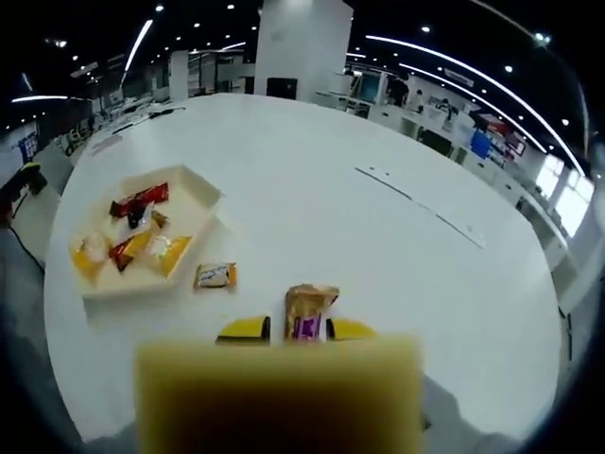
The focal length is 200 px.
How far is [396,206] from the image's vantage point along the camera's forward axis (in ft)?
0.94

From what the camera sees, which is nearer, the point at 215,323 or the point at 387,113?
the point at 215,323

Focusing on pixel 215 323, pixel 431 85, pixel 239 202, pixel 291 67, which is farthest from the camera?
pixel 431 85

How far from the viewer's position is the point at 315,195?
277mm

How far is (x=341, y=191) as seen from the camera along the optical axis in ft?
0.97

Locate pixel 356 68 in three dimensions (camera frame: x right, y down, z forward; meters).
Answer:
(1.532, -4.345, 3.883)

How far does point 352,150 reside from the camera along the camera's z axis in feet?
1.44

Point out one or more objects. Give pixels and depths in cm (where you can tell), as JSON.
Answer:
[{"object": "blurred pale yellow block", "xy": [279, 392]}, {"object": "tray", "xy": [203, 194], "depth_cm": 21.6}, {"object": "white table", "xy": [397, 255], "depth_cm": 21.1}]

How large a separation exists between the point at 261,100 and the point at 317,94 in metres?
1.98

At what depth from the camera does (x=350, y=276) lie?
7.29 inches

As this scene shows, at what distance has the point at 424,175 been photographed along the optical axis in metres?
0.41

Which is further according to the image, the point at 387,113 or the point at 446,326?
the point at 387,113

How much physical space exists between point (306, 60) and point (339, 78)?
54.4 cm

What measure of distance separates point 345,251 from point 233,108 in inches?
33.79

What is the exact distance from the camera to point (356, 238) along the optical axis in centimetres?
22.3

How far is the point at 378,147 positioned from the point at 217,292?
545mm

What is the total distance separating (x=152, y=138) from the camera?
1.442ft

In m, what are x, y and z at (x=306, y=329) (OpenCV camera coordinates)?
(0.005, 0.070, 0.128)
